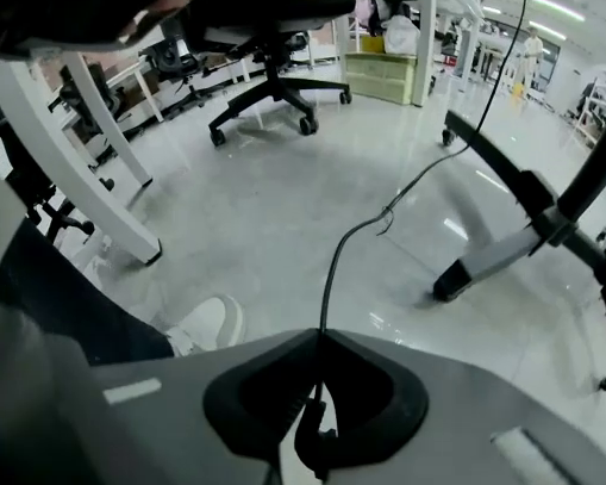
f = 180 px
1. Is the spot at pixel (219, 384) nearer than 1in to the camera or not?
no
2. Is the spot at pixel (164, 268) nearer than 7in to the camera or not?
no
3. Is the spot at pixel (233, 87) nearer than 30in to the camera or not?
no
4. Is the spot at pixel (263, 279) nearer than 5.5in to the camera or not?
no
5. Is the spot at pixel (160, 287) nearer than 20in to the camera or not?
yes
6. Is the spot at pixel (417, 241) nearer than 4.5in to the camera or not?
no
